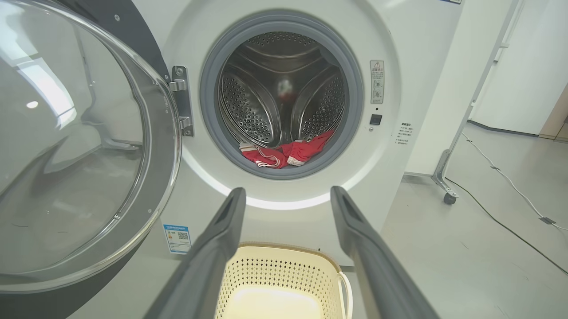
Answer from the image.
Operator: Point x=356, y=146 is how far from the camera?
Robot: 45.6 cm.
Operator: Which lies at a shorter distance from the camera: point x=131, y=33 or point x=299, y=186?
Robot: Point x=131, y=33.
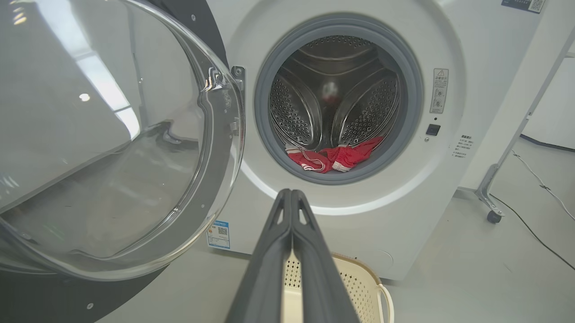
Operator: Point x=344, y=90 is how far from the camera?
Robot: 65.3 cm.
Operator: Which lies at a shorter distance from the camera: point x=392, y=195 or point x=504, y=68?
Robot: Point x=504, y=68.
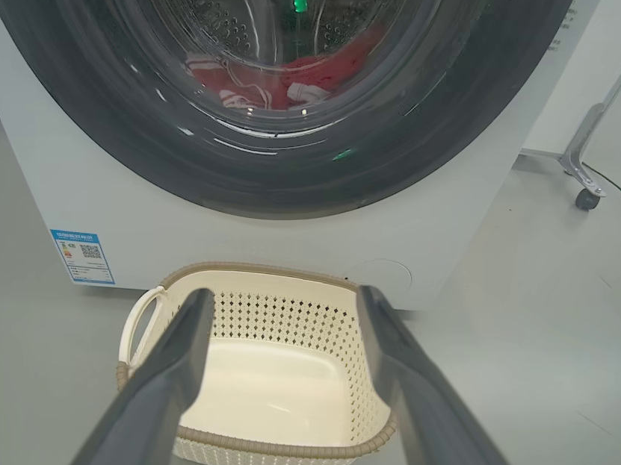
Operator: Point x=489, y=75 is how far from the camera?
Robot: 31.7 cm.
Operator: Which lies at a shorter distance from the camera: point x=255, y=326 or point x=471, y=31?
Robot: Point x=471, y=31.
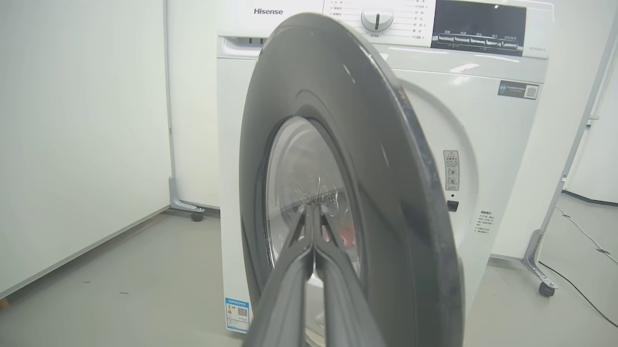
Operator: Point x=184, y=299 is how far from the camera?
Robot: 65.5 cm.
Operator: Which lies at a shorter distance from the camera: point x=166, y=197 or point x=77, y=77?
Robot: Point x=77, y=77.
